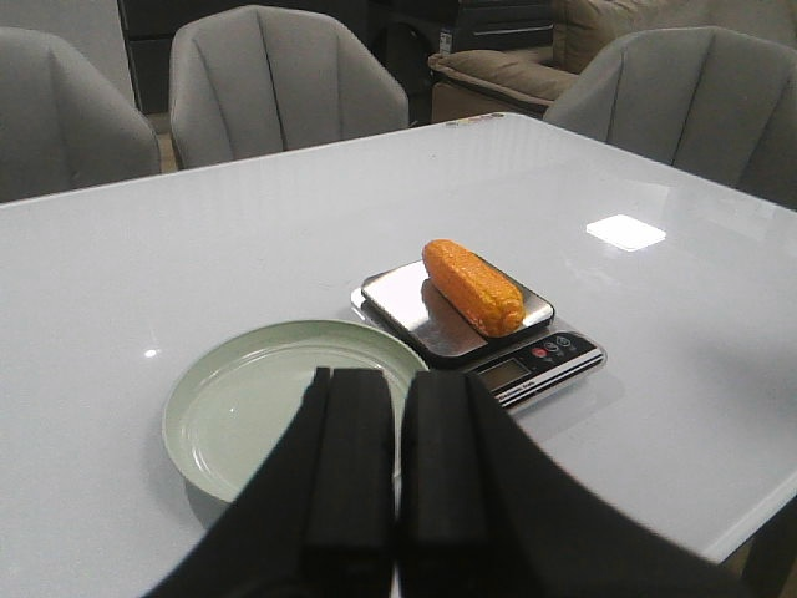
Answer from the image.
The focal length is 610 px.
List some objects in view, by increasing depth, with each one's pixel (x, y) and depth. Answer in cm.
1. light green plate: [232, 406], 46.5 cm
2. digital kitchen scale: [544, 355], 51.0 cm
3. gray chair: [64, 126], 100.8 cm
4. gray chair: [719, 105], 113.7 cm
5. gray chair: [247, 81], 119.9 cm
6. brown cushion: [518, 76], 175.6 cm

